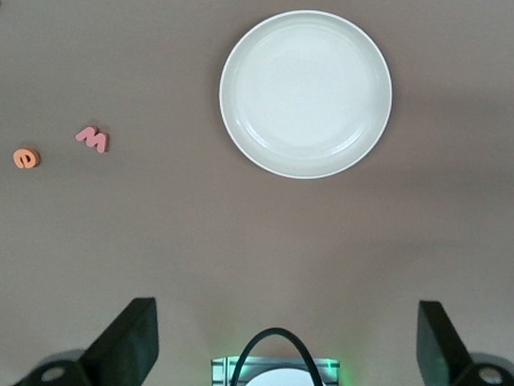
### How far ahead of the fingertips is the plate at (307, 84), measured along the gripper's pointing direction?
In the gripper's forward direction, the gap from the tips to the plate measures 14.7 inches.

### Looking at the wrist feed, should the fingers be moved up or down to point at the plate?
For pointing at the plate, the required shift in the wrist image is up.

